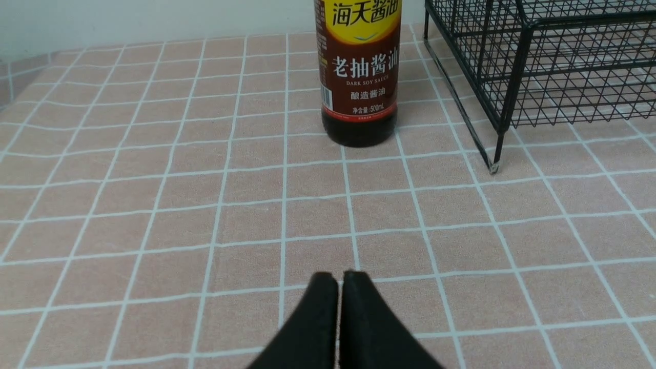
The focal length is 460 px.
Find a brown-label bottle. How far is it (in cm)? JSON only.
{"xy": [359, 23], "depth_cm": 32.2}
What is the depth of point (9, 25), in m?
0.556
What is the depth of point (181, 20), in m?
0.564
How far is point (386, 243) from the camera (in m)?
0.324
